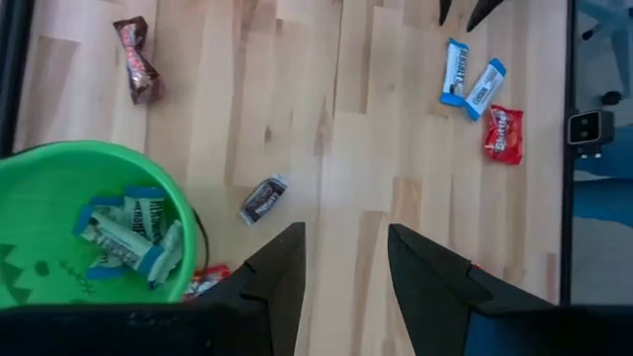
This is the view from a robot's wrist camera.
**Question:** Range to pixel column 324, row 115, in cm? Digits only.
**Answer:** 41.9

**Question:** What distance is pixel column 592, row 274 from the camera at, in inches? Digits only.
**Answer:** 57.3

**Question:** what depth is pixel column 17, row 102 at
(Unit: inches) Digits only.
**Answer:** 13.8

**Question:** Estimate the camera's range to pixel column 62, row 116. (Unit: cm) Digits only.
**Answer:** 36.2

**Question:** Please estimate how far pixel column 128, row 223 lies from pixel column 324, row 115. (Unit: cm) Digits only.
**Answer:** 26.4

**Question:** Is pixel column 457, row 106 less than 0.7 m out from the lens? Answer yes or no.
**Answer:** yes

